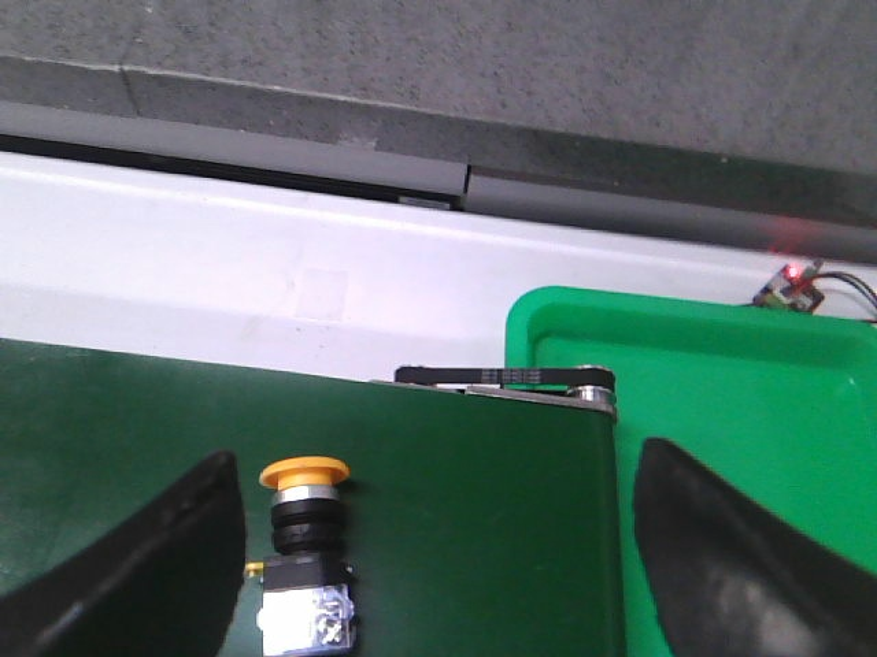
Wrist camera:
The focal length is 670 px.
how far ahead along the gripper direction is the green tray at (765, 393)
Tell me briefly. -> The green tray at (765, 393) is 29.6cm ahead.
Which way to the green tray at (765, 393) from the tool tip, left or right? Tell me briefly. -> Right, judging by the image.
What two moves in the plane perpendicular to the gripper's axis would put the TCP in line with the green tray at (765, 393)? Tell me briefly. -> It's 20.9cm right and 13.2cm down.
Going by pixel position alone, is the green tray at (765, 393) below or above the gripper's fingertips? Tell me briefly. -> In the image, the green tray at (765, 393) is above the gripper's fingertips.
